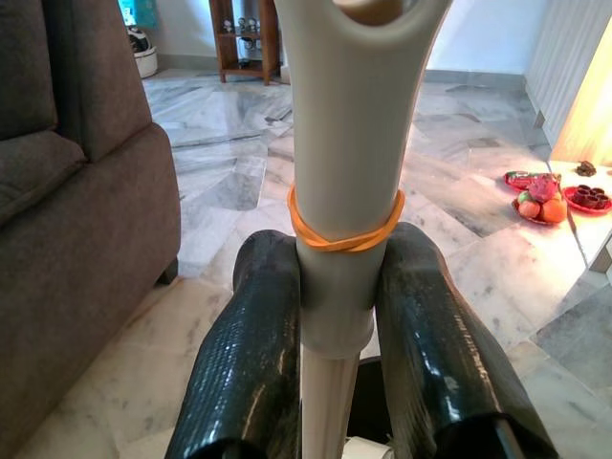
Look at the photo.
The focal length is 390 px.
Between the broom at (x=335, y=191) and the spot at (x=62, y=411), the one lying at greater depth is the spot at (x=62, y=411).
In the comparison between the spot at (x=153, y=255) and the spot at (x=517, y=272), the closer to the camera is the spot at (x=153, y=255).
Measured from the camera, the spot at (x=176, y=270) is 44.3 inches away.
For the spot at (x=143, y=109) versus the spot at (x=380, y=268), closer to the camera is the spot at (x=380, y=268).
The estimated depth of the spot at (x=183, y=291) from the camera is 43.0 inches.
